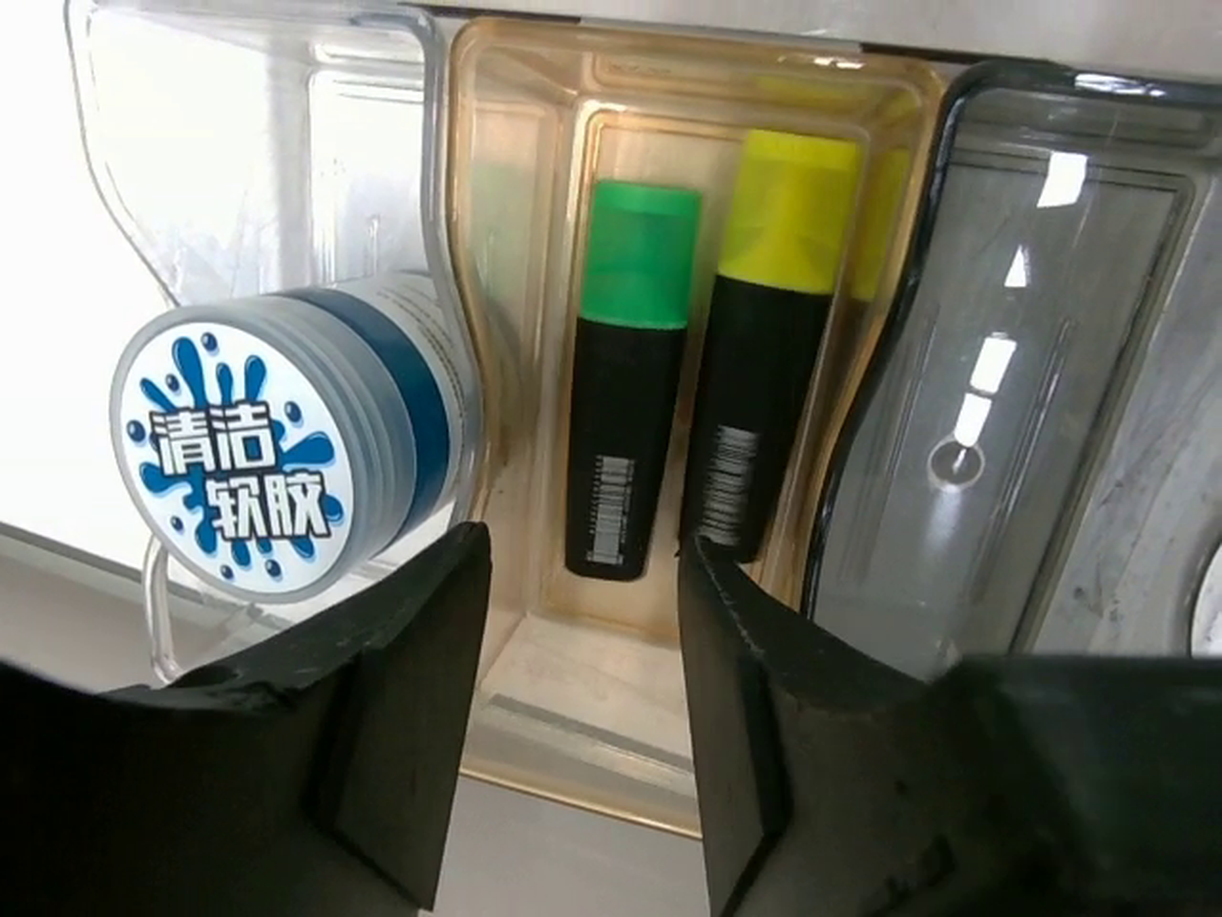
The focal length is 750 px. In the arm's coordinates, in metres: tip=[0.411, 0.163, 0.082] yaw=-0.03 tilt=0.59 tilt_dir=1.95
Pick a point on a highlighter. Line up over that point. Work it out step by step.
Highlighter: at (631, 339)
Where the gripper would land: (637, 466)
Offset right in the picture ~ -0.002 m
Offset up in the picture ~ 0.033 m
Picture right, in the arm's axes = (cos(yaw), sin(yaw)) = (cos(-0.03), sin(-0.03)) = (1.000, -0.030)
Picture up, in the arm's axes = (-sin(yaw), cos(yaw)) = (0.030, 1.000)
Move = offset right * picture right + offset up * picture up = -0.002 * (1.000, -0.030) + 0.033 * (0.030, 1.000) = (-0.001, 0.033) m
New position = tip + move = (0.411, 0.163) + (-0.001, 0.033) = (0.410, 0.196) m
Length of the move = sqrt((-0.001)**2 + 0.033**2) = 0.033 m
Lined up before moving (within 0.02 m)? 0.033 >= 0.02, so no
